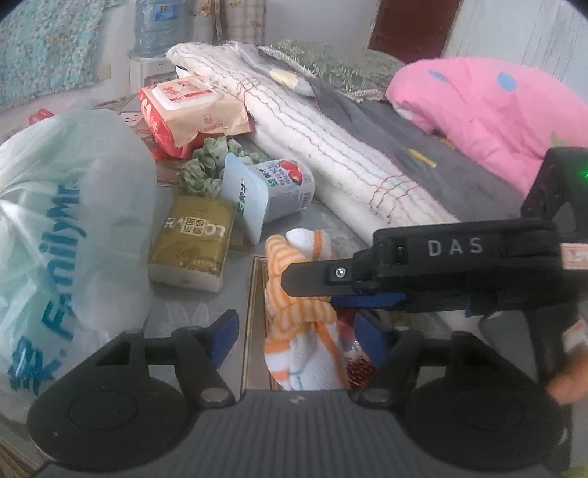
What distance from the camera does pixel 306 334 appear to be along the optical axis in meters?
0.138

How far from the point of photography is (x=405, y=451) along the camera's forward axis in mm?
40

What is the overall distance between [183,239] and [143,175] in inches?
2.27

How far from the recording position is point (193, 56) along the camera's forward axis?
0.358 metres

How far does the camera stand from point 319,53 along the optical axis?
1.580 ft

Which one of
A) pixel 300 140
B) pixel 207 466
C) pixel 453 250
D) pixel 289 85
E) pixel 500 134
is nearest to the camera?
pixel 207 466

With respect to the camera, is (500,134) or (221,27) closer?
(500,134)

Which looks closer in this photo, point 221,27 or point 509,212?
point 509,212

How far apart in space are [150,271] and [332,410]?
16.1cm

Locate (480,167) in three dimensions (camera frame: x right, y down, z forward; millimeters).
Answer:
(331, -151, 397)

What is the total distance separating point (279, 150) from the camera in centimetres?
29.5

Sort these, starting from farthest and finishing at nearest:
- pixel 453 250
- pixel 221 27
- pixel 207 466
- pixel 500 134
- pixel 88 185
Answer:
1. pixel 221 27
2. pixel 500 134
3. pixel 88 185
4. pixel 453 250
5. pixel 207 466

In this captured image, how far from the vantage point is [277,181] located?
207 mm

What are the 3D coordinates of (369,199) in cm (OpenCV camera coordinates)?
(6.4, -4.5, 23.1)

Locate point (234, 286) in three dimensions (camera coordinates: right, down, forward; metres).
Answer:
(-0.046, 0.026, 0.198)

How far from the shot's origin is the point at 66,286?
98mm

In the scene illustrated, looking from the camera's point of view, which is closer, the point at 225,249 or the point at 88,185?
the point at 88,185

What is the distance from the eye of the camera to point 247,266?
0.211 metres

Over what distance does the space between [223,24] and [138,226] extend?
1.699 meters

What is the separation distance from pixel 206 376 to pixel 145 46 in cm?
161.6

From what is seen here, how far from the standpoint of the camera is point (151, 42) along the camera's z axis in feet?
3.167

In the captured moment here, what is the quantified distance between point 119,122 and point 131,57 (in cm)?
150.1

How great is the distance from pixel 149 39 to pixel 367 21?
1.955 m
